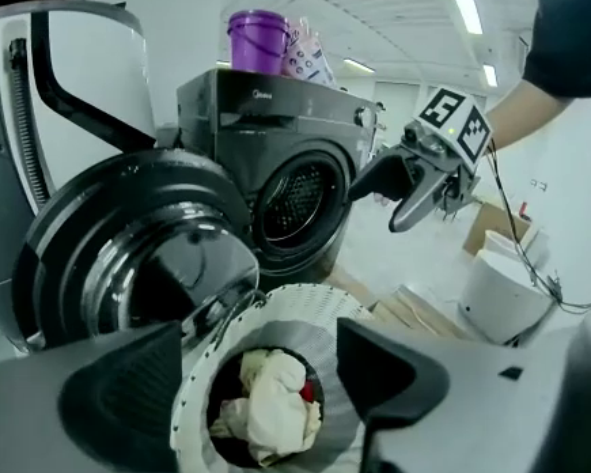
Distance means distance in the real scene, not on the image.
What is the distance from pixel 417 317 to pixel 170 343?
1.445 m

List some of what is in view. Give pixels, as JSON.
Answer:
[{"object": "washing machine", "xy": [0, 158]}]

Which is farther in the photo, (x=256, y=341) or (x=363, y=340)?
(x=256, y=341)

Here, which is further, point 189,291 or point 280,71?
point 280,71

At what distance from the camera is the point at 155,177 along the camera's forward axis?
22.6 cm

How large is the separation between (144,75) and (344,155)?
2.089 feet

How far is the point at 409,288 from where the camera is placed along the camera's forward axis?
144.7 centimetres

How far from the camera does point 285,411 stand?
42.5cm

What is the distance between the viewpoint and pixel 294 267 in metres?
0.803

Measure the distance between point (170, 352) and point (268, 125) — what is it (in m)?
0.476

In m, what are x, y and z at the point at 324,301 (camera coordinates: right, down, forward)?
(0.072, 0.159, 0.504)

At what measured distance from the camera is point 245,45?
0.369 metres

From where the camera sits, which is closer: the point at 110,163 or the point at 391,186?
the point at 110,163

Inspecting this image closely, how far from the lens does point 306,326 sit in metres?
0.545

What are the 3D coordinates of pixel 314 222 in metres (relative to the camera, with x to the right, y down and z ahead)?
(0.078, -0.058, 0.846)

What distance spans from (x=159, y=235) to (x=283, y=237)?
58.8 cm

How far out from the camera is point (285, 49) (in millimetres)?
458

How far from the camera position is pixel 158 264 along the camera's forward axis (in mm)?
232
